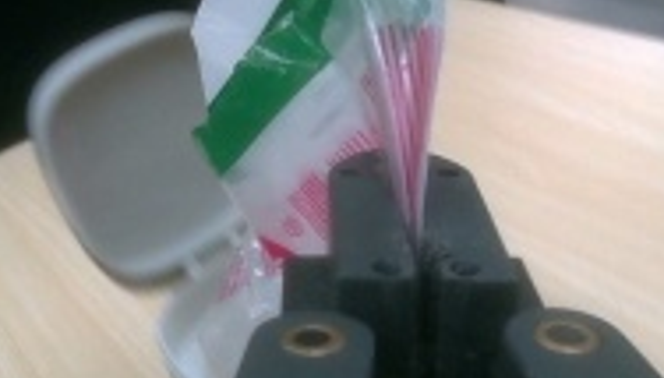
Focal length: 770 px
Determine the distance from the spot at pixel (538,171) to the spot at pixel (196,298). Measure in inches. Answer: Roughly 10.2 inches
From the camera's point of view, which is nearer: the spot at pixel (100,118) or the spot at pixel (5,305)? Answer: The spot at pixel (100,118)
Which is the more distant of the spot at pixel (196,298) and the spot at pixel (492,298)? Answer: The spot at pixel (196,298)
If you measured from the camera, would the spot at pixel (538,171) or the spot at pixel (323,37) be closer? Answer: The spot at pixel (323,37)
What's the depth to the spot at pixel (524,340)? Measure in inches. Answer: Roughly 2.8 inches
